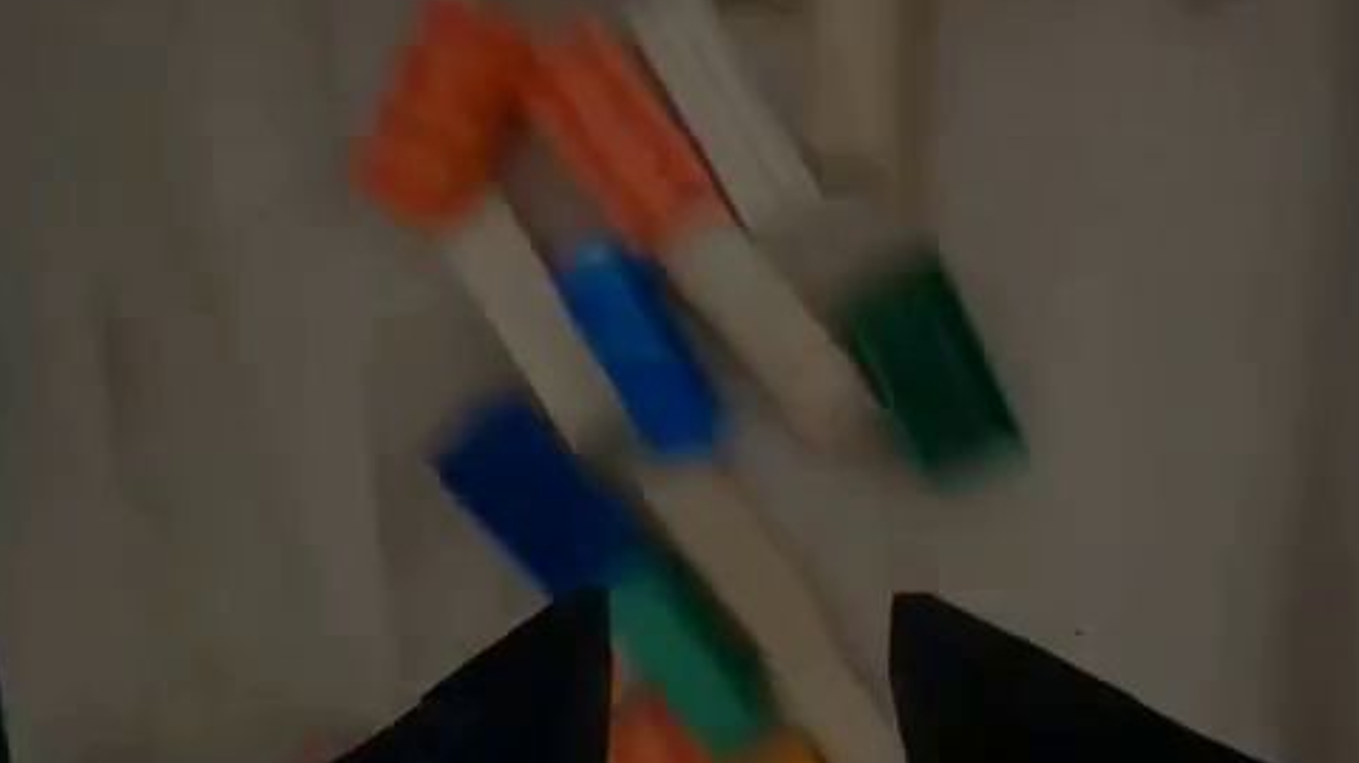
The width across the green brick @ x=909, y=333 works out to 3.4 centimeters.
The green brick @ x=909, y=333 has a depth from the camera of 28.7 centimeters.
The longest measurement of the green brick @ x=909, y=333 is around 6.5 centimeters.
